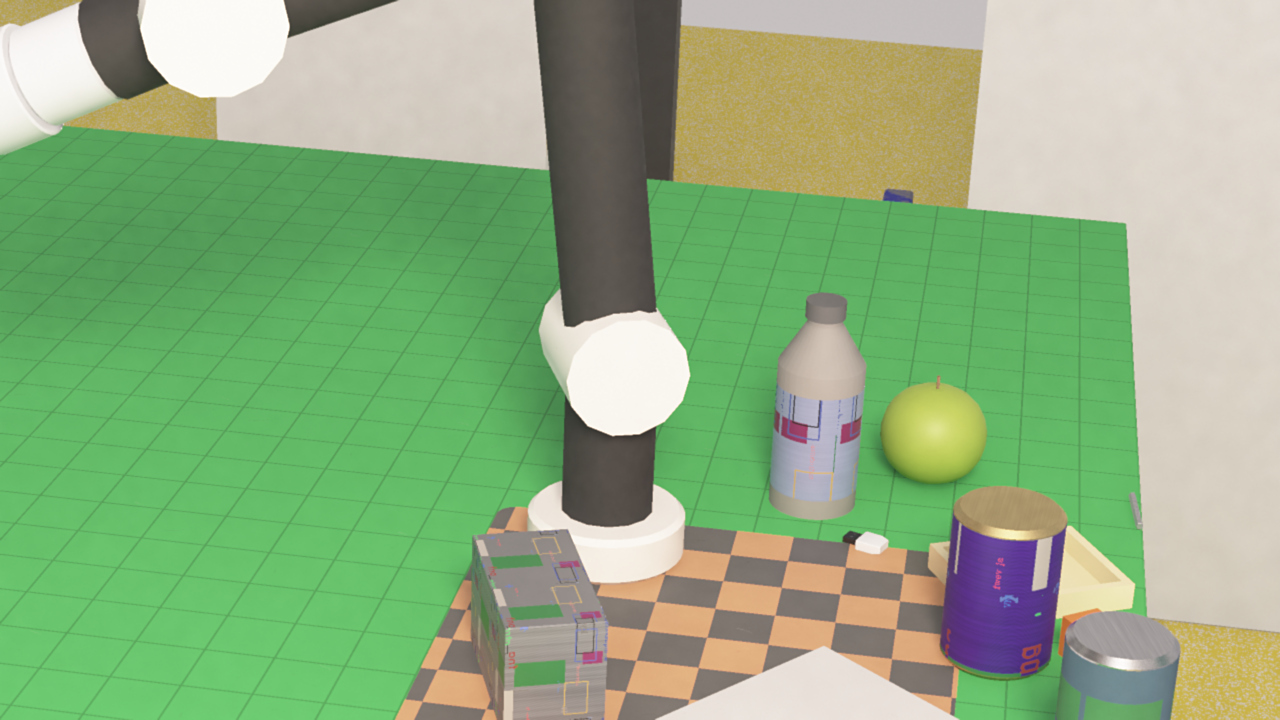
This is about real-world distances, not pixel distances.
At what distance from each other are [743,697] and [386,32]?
269.0 centimetres

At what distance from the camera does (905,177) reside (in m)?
5.152

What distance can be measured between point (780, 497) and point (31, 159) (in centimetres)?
104.0

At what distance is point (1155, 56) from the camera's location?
311.4cm

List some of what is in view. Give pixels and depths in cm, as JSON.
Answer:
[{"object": "can", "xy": [1002, 582], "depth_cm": 158.9}]

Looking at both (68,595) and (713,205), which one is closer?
(68,595)

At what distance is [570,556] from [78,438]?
50.6 cm

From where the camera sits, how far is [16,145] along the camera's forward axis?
59.19 inches

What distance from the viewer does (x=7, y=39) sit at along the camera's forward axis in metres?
1.488

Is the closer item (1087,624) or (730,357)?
(1087,624)

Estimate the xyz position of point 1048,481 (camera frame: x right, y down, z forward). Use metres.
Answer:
(0.315, 0.094, 1.907)

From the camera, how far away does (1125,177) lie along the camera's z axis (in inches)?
125.18

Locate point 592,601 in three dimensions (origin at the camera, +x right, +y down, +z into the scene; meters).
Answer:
(-0.029, 0.150, 1.534)

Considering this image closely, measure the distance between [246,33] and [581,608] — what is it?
403mm

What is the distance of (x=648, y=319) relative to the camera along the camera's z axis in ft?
5.450

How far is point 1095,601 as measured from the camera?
1.709 meters

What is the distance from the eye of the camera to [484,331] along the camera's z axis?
214.1 centimetres

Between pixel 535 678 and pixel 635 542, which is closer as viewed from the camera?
pixel 535 678
